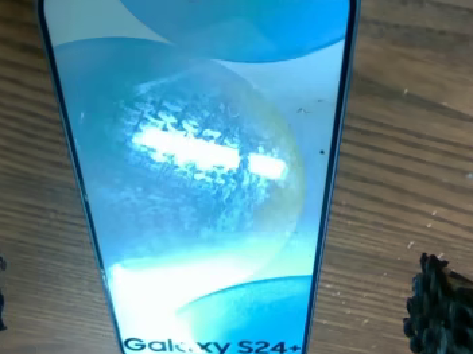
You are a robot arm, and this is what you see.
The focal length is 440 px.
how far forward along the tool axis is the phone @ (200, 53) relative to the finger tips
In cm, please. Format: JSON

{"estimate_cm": 3.2}

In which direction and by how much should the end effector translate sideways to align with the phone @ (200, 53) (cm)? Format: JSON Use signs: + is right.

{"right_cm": -0.2}

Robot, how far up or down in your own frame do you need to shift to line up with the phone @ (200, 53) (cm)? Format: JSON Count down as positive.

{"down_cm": -4.2}

